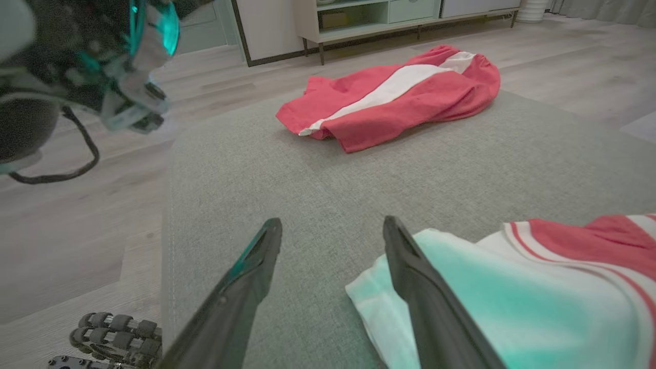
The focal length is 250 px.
The jersey at (563, 286) sits 11.8cm from the camera.
Of the two, the spot at pixel (570, 60) and the spot at pixel (544, 31), the one nearest the camera is the spot at pixel (570, 60).
Between the spot at pixel (499, 25) and the spot at pixel (319, 137), the one closer to the camera is the spot at pixel (319, 137).
Of the spot at pixel (311, 341) and the spot at pixel (274, 295), the camera is farther from the spot at pixel (274, 295).
In this image, the depth of the spot at pixel (295, 21) is roughly 184.4cm.
distance from the jersey at (563, 286) to the spot at pixel (499, 25) is roughly 318.1cm
The estimated distance from the spot at pixel (544, 31) to the spot at pixel (311, 341) is 311.9cm.
